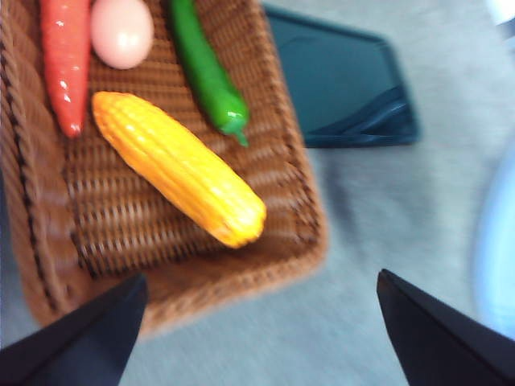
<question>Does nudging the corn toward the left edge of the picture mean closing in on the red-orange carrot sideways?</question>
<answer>Yes</answer>
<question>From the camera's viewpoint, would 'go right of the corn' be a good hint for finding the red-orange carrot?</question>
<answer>No</answer>
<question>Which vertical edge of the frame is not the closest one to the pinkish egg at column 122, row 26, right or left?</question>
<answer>Right</answer>
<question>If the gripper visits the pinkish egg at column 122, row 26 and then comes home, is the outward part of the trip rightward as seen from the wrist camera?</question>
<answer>No</answer>
